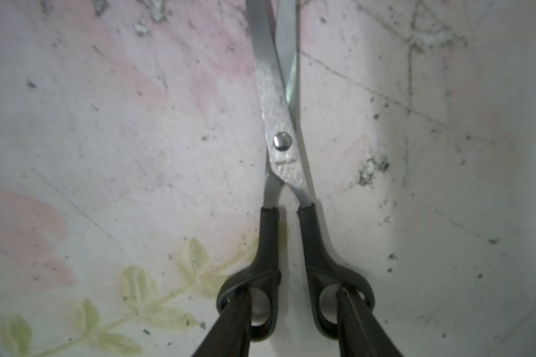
The up/down move of the end effector in its own frame that lines it up with the scissors is 9.1cm up.
The axial distance from the jaws to the scissors is 1.6cm.
The lateral offset of the scissors from the gripper fingertips is 0.6cm left.
